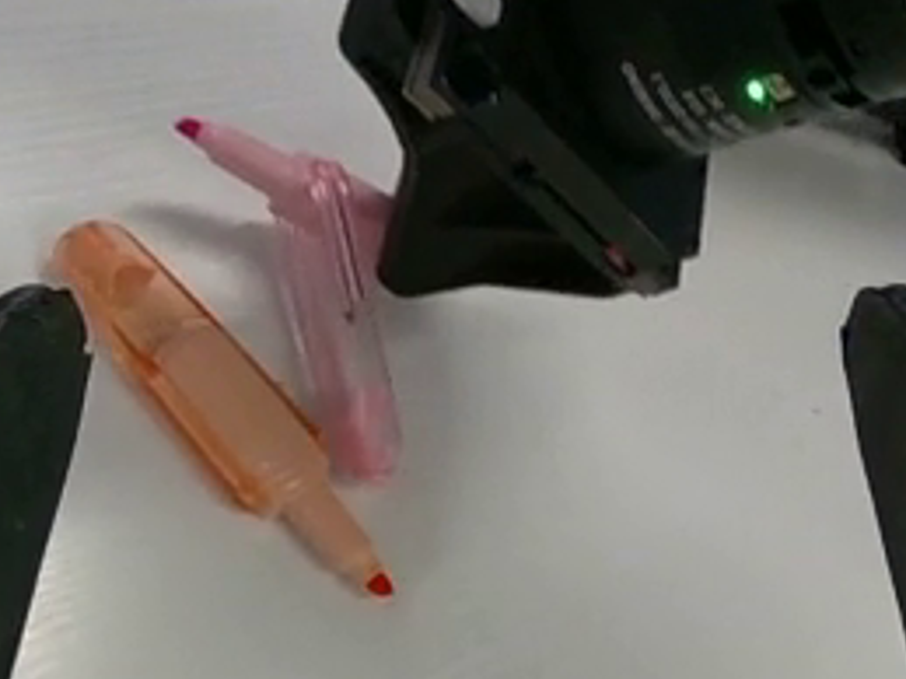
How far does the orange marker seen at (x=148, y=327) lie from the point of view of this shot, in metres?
0.330
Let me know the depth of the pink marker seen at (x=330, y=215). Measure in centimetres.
36.9
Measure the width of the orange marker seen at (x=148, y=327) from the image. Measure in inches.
0.9
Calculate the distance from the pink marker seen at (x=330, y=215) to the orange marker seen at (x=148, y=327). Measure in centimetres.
6.1
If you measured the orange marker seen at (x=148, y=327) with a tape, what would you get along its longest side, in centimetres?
11.7
